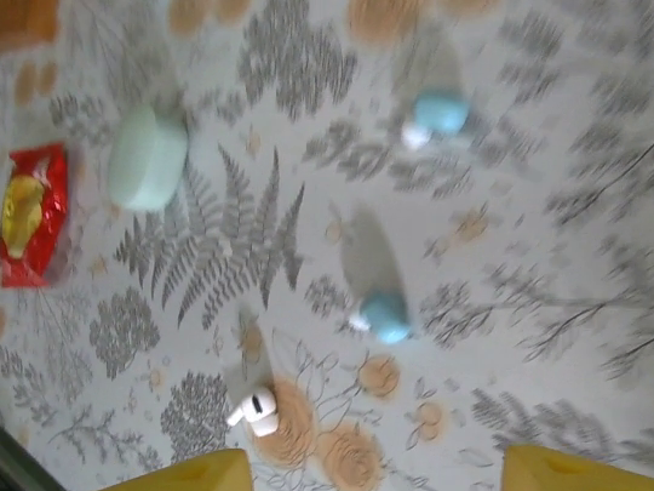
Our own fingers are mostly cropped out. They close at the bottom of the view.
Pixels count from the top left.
Prompt: How big is the gap between the gripper tips and the red packet (cm)? Reply in plain English.
Response: Measured from the fingertips, the red packet is 35.6 centimeters away.

